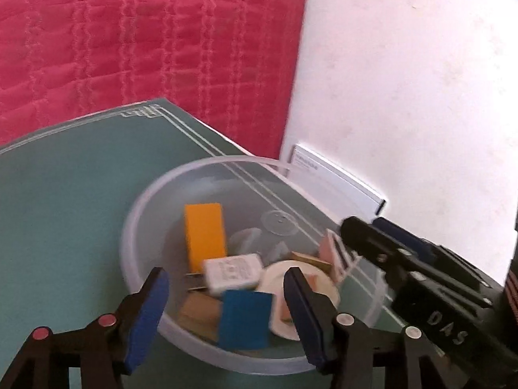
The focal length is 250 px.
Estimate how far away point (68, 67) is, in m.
0.351
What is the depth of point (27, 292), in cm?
15.1
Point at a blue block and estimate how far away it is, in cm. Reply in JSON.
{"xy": [245, 318], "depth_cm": 13.1}
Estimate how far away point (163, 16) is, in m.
0.402
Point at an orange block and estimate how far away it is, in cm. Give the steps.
Location: (203, 219)
Opposite edges: (186, 239), (225, 235)
Apparent size = sqrt((225 - 186)^2 + (239 - 235)^2) = 39 px
True size: about 3.2 cm
Distance from the camera = focal length * true size / apparent size = 250 * 3.2 / 39 = 20.5 cm
